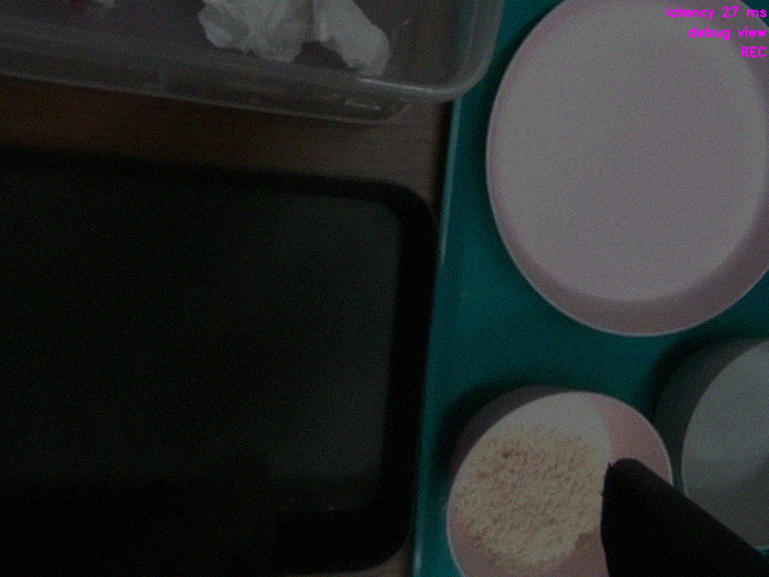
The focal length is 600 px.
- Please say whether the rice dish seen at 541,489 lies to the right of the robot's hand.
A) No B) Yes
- B)
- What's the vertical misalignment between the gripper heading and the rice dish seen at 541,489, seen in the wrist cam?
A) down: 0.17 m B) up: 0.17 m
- A)
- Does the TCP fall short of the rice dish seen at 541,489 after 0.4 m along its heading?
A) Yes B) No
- B)
